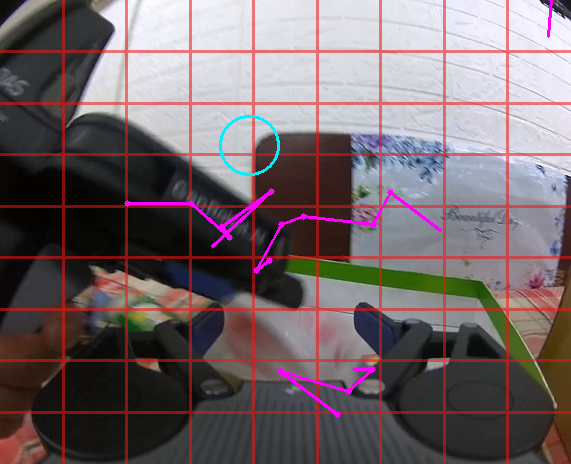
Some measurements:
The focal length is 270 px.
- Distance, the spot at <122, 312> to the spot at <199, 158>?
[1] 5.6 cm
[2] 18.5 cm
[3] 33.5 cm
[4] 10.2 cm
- [3]
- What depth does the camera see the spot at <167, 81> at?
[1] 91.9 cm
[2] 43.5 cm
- [2]
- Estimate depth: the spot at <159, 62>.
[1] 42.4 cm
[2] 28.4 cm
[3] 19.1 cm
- [1]
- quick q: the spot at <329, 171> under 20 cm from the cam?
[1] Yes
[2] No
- [2]
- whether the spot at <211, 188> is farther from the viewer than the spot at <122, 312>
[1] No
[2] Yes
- [1]
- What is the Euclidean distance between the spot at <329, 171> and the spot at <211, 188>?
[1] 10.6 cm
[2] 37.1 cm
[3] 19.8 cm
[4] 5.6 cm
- [2]
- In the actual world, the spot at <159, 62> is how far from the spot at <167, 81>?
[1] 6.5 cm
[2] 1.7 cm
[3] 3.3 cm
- [1]
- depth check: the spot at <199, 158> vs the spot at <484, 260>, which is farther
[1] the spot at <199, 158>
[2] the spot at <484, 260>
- [1]
